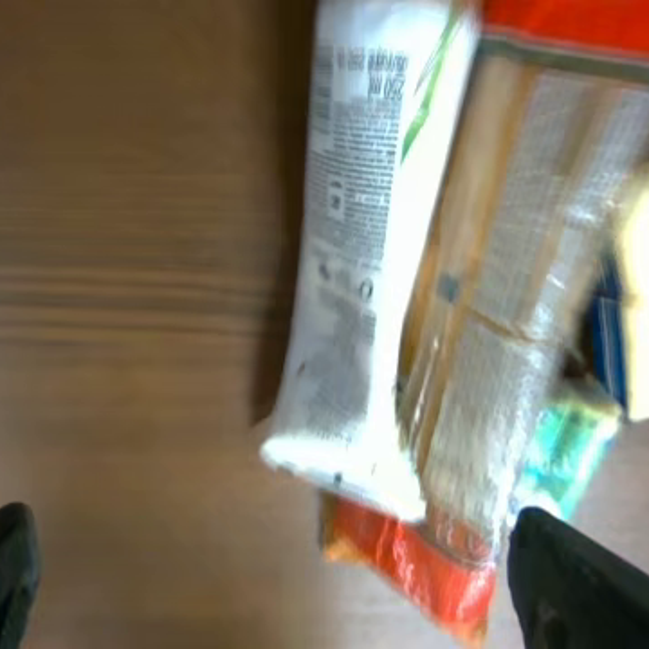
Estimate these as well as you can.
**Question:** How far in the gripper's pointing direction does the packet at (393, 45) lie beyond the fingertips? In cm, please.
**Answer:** About 12.0 cm.

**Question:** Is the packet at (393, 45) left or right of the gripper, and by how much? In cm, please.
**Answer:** Right by 3.6 cm.

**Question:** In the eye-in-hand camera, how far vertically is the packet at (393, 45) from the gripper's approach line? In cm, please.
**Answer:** Up by 7.4 cm.

